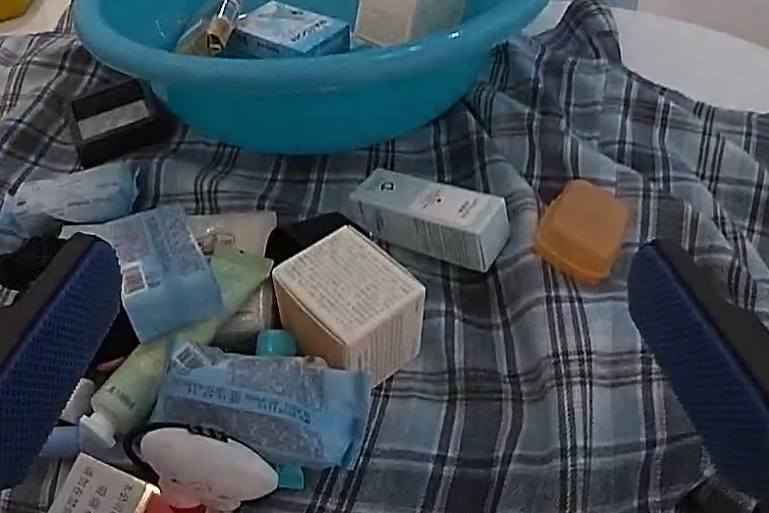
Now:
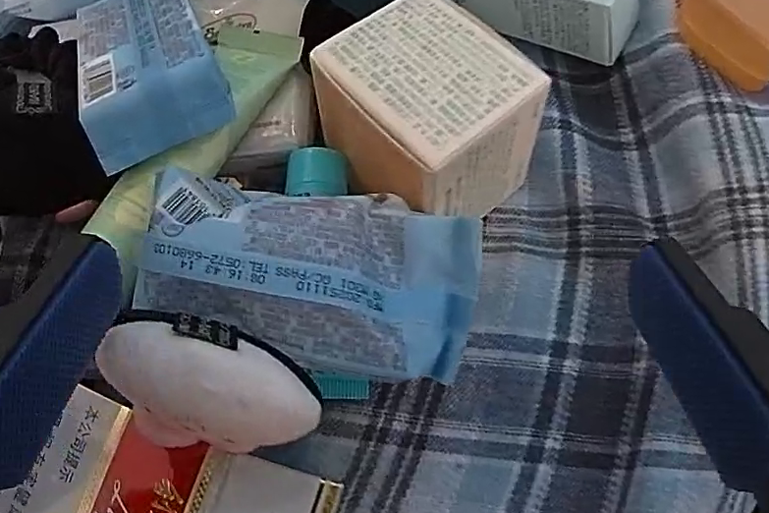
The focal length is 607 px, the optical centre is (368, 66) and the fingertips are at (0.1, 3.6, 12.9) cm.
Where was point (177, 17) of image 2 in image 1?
[183, 239]
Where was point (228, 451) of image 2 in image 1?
[218, 509]
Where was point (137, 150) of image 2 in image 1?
[162, 326]
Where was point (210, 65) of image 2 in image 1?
[209, 275]
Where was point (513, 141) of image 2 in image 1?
[401, 327]
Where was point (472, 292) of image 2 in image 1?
[365, 415]
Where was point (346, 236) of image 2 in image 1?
[288, 379]
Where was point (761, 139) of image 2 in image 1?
[585, 319]
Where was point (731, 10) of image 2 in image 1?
[569, 233]
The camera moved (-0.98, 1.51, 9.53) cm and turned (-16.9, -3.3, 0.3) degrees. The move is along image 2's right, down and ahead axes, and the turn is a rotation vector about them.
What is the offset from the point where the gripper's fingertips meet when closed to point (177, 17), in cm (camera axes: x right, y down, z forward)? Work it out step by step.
In image 1: (183, 239)
Lens distortion: too large to triangulate
Depth ≈ 17.9 cm
Right of the camera ≈ -5.9 cm
Down from the camera ≈ -1.5 cm
Offset = (right, down, depth) - fingertips = (-5.9, -1.5, 17.9) - (0.1, 3.6, 12.9) = (-6.0, -5.1, 5.0) cm
If I closed now, would that point be between the fingertips? no
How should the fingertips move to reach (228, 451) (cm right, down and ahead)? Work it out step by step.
In image 1: (218, 509)
Lens distortion: too large to triangulate
Depth ≈ 11.5 cm
Right of the camera ≈ -3.2 cm
Down from the camera ≈ 8.8 cm
Offset = (right, down, depth) - fingertips = (-3.2, 8.8, 11.5) - (0.1, 3.6, 12.9) = (-3.3, 5.2, -1.4) cm
If I closed now, would that point be between the fingertips? no
